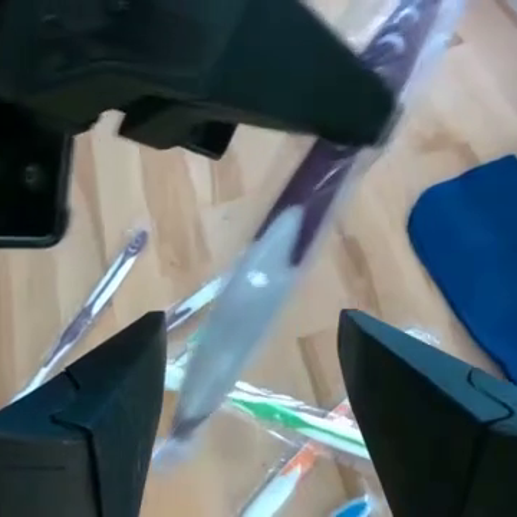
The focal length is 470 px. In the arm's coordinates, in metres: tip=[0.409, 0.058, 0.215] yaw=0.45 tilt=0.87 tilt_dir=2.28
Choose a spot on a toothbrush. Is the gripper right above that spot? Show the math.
Toothbrush: pixel (296, 216)
Going straight down, the gripper lands at: (263, 333)
Gap right in the picture ≈ 0.011 m
Gap up in the picture ≈ 0.021 m
Picture right, in the arm's axes = (cos(yaw), sin(yaw)) = (cos(0.45), sin(0.45)) = (0.900, 0.435)
Picture up, in the arm's axes = (-sin(yaw), cos(yaw)) = (-0.435, 0.900)
Move = gap right × picture right + gap up × picture up = 0.011 × (0.900, 0.435) + 0.021 × (-0.435, 0.900) = (0.001, 0.024) m
Target = tip + move = (0.409, 0.058) + (0.001, 0.024) = (0.410, 0.082) m
Length of the move = √(0.001² + 0.024²) = 0.024 m
Lined up (within 0.02 m)? 0.024 ≥ 0.02, so no
